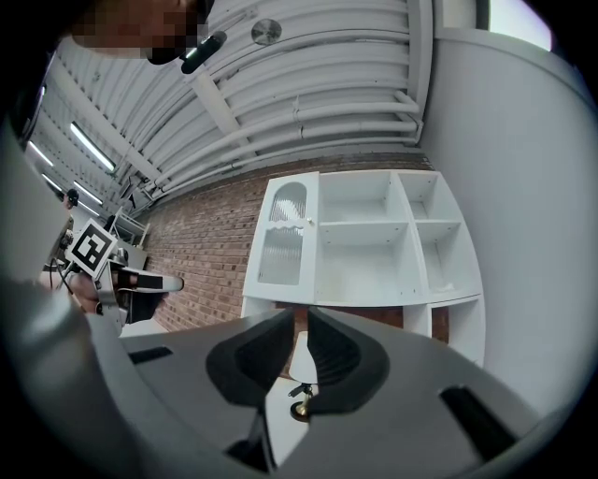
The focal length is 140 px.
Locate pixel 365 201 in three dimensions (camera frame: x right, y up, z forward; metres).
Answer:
(0.433, 0.250, 0.865)

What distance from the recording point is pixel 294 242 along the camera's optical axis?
23.12 inches

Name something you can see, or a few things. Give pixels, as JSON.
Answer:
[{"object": "lamp", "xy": [301, 374]}]

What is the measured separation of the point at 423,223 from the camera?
49.2 cm

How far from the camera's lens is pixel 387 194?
74.4cm

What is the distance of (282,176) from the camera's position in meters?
1.33

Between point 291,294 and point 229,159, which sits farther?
point 229,159

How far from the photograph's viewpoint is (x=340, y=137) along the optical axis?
1131 millimetres

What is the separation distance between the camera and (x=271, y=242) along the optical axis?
2.037ft

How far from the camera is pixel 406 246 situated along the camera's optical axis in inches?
20.78

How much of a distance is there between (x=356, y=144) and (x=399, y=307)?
56.16 inches

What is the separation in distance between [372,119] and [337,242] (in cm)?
131.8

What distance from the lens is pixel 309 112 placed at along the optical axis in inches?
35.82

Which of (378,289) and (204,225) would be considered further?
(204,225)

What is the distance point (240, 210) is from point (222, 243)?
350 mm

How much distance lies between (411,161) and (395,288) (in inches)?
47.64

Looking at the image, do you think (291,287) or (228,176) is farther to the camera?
(228,176)

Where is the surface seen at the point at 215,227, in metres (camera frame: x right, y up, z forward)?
(-0.845, 0.117, 1.283)
